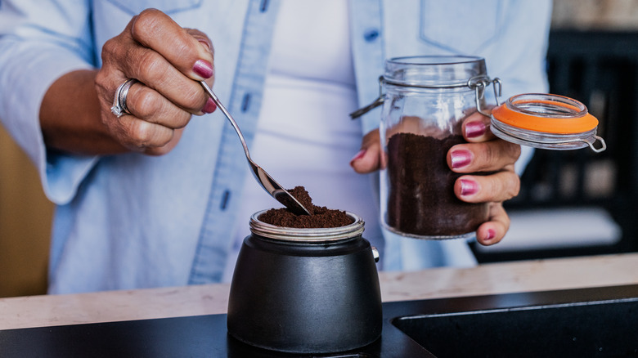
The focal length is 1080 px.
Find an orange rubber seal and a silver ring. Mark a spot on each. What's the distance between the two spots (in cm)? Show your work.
Orange rubber seal: pixel (544, 118), depth ≈ 64.8 cm
Silver ring: pixel (122, 98), depth ≈ 70.1 cm
Offset across the image ≈ 26.3 cm
Depth offset = 70.1 - 64.8 = 5.3 cm
Distance = √(offset across the image² + depth offset²) = √(26.3² + 5.3²) = 26.8 cm
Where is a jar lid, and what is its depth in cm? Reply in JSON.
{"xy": [545, 123], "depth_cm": 64.8}
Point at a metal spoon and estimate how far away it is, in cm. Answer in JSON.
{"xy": [258, 169], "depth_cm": 67.2}
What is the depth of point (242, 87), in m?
0.879
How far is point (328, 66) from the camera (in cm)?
90.0
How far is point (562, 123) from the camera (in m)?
0.646
